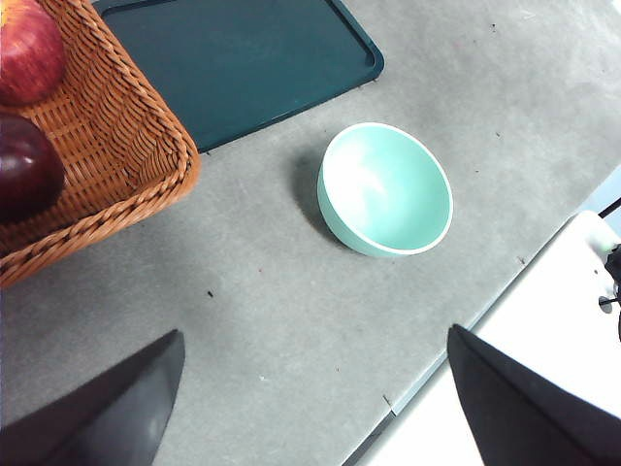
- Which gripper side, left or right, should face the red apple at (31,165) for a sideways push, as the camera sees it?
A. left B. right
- A
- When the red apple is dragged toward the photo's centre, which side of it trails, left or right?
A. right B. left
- B
